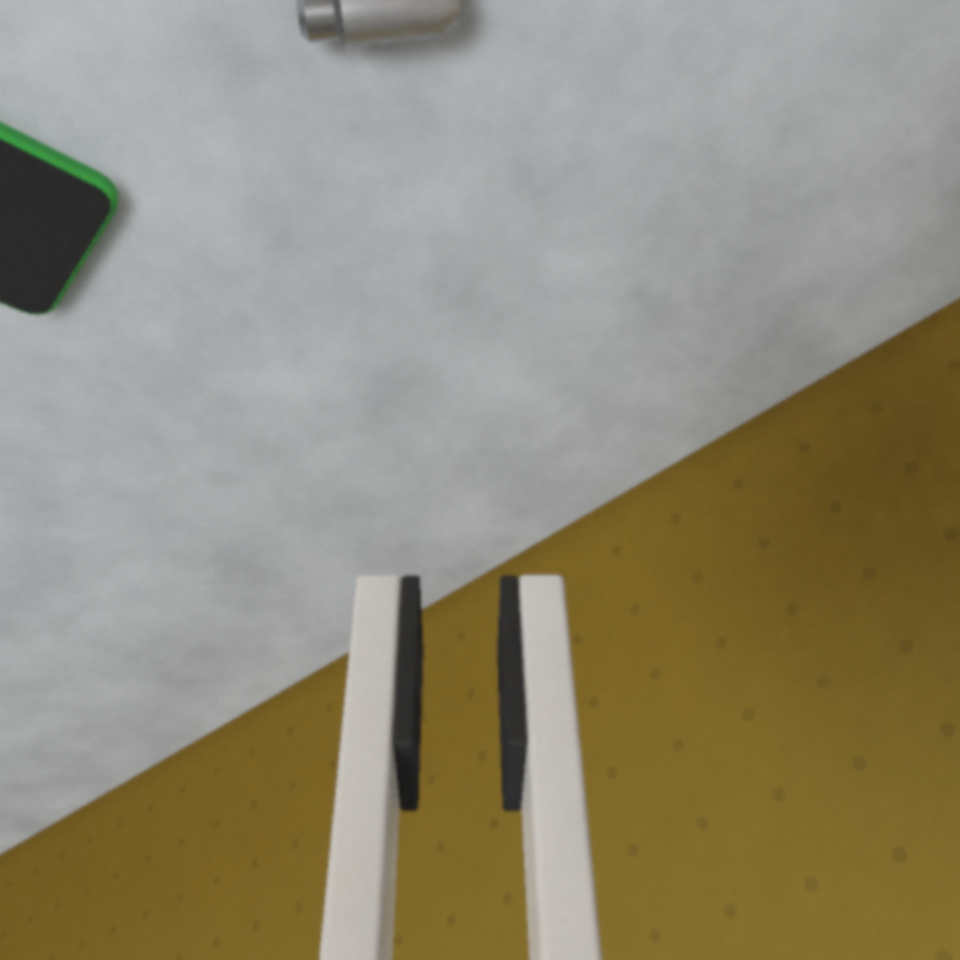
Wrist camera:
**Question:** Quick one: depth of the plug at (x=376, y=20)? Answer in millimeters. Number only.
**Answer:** 302

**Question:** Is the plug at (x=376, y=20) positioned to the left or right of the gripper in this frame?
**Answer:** left

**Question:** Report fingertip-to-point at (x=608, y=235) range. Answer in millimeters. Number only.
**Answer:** 316

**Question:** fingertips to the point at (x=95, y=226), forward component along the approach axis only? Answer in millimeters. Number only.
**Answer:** 244

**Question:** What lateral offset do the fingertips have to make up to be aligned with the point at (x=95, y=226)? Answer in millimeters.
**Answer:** 138 to the left

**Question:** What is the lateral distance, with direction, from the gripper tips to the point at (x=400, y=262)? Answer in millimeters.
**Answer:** 24 to the left

